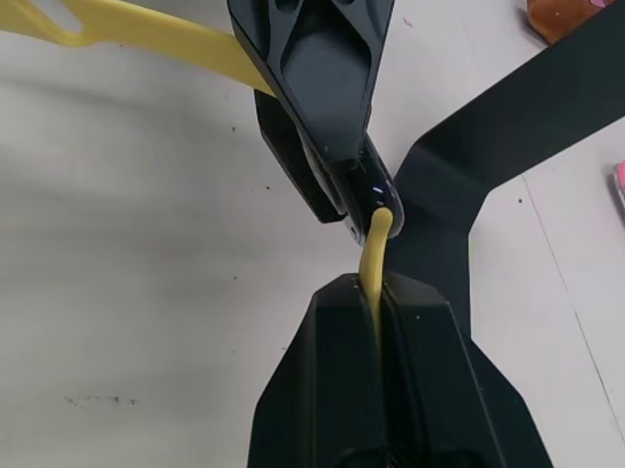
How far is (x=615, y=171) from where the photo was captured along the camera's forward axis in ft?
1.26

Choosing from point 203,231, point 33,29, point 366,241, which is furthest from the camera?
point 203,231

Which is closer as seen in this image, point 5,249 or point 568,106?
point 5,249

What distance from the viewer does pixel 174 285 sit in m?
0.17

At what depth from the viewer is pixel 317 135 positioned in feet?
0.30

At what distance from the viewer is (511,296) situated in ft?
0.88

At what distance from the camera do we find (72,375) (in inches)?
5.55

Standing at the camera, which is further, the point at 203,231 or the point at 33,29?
the point at 203,231

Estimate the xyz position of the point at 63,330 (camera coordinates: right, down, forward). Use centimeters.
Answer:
(-6.9, 2.7, 14.4)

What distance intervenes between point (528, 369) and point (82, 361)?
0.20 metres

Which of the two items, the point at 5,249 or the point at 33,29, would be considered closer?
the point at 33,29

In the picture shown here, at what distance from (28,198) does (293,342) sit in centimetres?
11.5

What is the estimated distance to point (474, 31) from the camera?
35.6 cm

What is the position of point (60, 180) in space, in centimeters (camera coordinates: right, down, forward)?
(-7.8, -1.6, 16.1)

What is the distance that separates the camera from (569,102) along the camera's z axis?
0.20 meters

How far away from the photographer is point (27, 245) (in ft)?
0.48

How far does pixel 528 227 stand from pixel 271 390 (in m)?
0.27

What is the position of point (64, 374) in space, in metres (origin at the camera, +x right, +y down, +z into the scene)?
(-0.067, 0.038, 0.140)

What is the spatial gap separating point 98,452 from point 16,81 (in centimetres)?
11.7

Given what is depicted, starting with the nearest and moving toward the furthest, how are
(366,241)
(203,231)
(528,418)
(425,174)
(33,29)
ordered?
1. (528,418)
2. (366,241)
3. (33,29)
4. (203,231)
5. (425,174)

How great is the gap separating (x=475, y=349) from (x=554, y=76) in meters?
0.16

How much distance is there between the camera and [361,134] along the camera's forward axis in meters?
0.09

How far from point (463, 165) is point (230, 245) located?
4.96 inches
